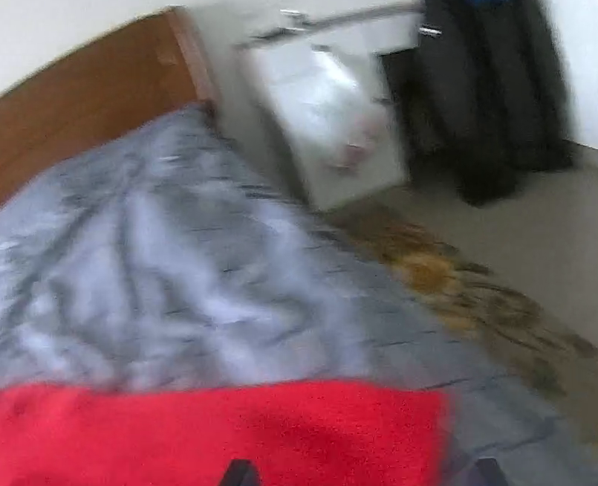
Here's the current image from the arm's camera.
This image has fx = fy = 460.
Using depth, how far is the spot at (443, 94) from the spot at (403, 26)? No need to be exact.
Straight-line distance, the spot at (443, 94) to the spot at (403, 26): 0.3 meters.
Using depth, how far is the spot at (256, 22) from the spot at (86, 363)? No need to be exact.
Straight-line distance, the spot at (256, 22) to the spot at (86, 363): 1.8 meters.
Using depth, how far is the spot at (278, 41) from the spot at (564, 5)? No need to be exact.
Straight-line distance, the spot at (278, 41) to the spot at (564, 5): 1.1 meters.
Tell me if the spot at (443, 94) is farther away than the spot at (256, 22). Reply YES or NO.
NO.
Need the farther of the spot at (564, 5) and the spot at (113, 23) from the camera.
Between the spot at (564, 5) and the spot at (113, 23), the one lying at greater depth is the spot at (113, 23).
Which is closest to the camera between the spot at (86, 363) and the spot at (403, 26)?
Between the spot at (86, 363) and the spot at (403, 26), the one more in the foreground is the spot at (86, 363).
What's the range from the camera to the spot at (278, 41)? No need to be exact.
The depth at the spot at (278, 41) is 1.5 meters.
